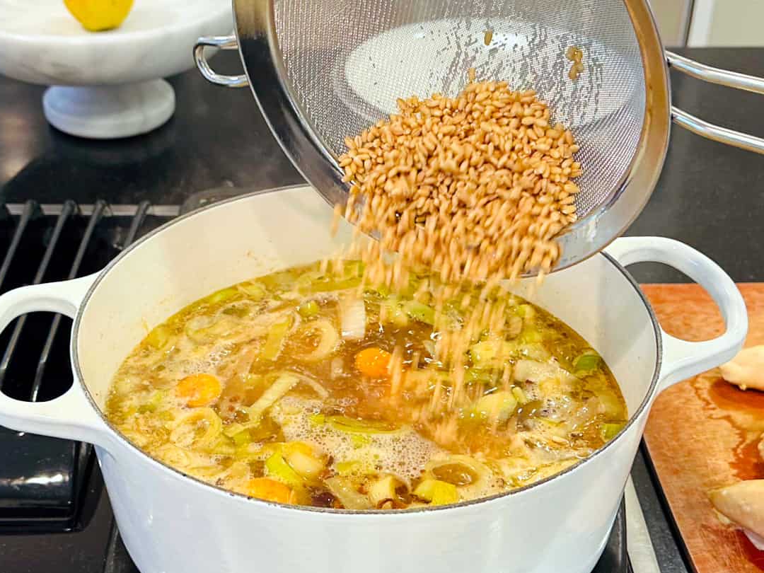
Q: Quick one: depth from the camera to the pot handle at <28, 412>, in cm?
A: 57.6 centimetres
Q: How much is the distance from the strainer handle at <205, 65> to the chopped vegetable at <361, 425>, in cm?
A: 21.1 centimetres
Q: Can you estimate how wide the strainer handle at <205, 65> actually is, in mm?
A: 31 millimetres
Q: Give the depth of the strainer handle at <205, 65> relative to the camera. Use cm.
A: 73.1 centimetres
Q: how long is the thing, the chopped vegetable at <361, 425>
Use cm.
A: 4.0 centimetres
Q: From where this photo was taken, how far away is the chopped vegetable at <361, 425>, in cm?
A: 69.2 centimetres
